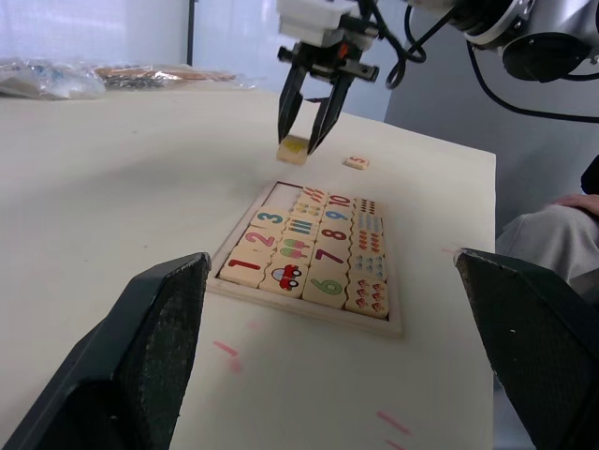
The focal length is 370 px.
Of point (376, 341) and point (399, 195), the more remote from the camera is point (399, 195).
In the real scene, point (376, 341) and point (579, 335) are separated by 17.6 cm, point to point.
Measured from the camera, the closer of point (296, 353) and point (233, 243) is point (296, 353).
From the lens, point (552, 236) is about 78.2 cm away.
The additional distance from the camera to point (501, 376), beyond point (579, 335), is 2.2 cm.
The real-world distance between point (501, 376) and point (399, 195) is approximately 37.6 cm.
